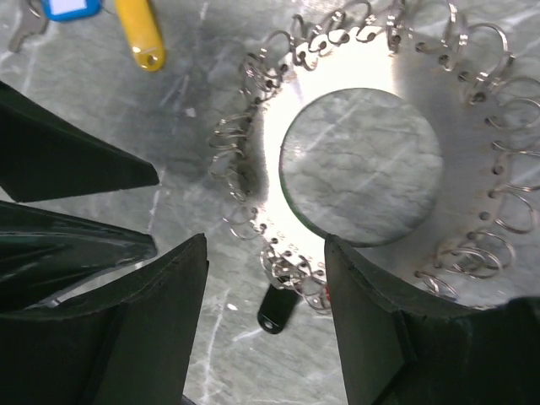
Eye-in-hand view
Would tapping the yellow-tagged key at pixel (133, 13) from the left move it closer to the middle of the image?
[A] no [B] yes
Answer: B
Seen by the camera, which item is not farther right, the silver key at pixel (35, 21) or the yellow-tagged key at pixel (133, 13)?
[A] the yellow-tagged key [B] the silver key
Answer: B
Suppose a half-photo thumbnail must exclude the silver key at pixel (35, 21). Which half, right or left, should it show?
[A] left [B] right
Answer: B
